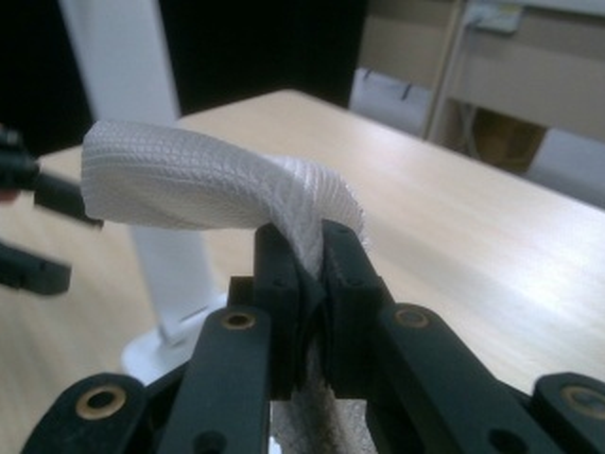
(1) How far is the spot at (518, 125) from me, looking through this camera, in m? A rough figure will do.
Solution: roughly 1.83 meters
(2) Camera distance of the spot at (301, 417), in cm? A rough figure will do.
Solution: roughly 9 centimeters
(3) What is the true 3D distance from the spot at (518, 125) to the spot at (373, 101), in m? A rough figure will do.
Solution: roughly 0.97 meters
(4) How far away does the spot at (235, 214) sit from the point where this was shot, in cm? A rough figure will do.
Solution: roughly 11 centimeters
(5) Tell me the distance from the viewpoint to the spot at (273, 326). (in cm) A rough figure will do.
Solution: roughly 8 centimeters
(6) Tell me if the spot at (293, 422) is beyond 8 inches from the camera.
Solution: no
